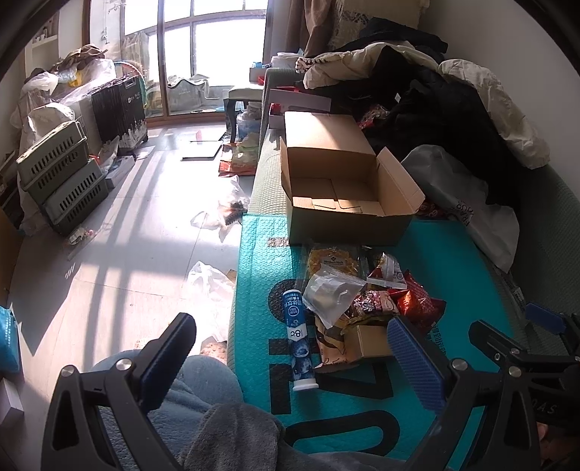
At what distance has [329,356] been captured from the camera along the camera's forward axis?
26.9cm

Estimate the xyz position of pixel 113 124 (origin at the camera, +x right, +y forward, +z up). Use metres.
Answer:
(-1.265, 1.155, 0.828)

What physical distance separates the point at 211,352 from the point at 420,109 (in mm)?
884

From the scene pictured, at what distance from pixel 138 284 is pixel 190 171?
790 mm

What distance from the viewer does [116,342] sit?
584 millimetres

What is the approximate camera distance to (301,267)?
377mm

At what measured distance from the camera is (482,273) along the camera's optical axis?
0.408m

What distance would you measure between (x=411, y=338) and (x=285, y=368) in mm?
239

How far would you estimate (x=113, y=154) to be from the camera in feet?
3.898

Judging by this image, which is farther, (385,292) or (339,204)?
(339,204)

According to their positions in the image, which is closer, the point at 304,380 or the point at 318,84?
the point at 304,380

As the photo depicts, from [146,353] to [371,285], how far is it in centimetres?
34.3

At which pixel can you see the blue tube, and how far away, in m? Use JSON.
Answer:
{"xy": [298, 340], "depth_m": 0.279}

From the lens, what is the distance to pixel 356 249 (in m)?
0.390

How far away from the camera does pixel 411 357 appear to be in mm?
77

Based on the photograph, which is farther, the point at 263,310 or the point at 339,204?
the point at 339,204

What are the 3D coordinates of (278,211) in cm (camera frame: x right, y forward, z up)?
(-2.5, 49.7, 5.3)

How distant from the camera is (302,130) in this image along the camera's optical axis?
579 mm
